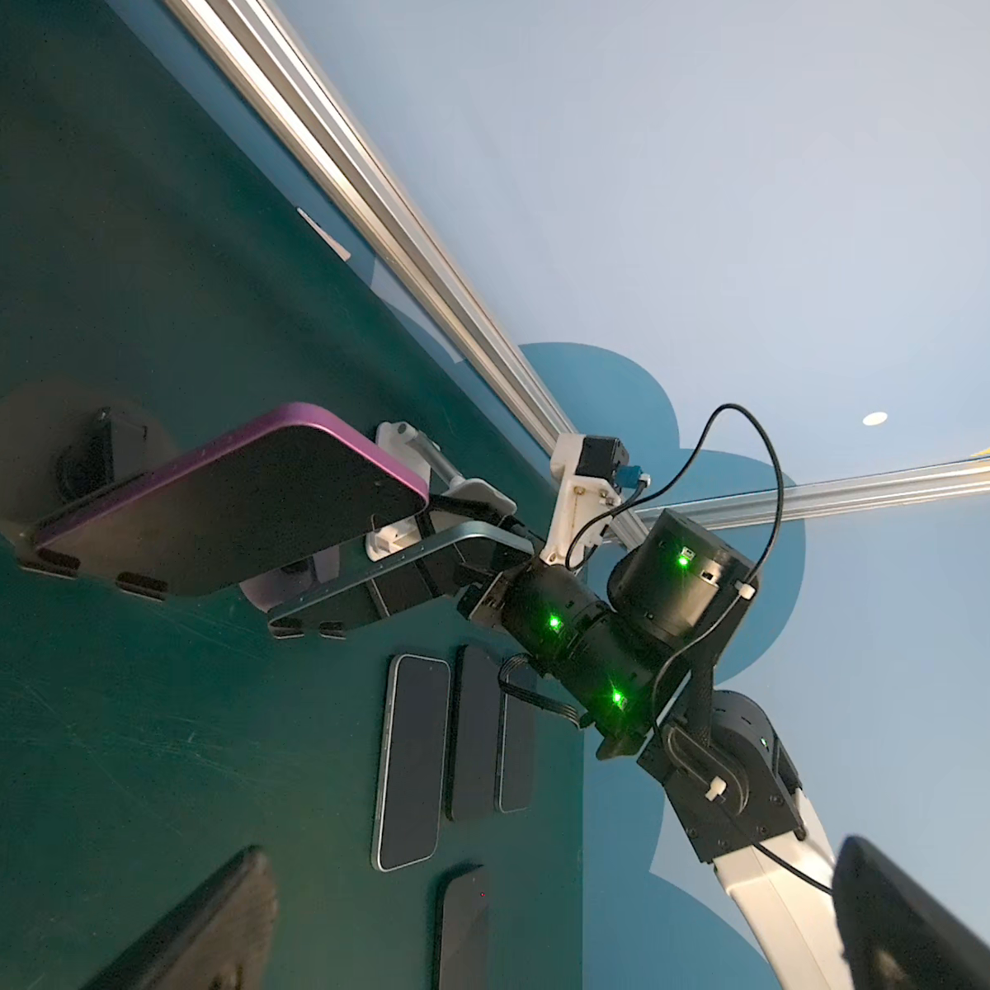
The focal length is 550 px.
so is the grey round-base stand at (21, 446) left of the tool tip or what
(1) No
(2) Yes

2

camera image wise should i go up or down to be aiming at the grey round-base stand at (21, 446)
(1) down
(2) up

2

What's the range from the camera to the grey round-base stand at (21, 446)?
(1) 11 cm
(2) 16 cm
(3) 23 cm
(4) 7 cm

3

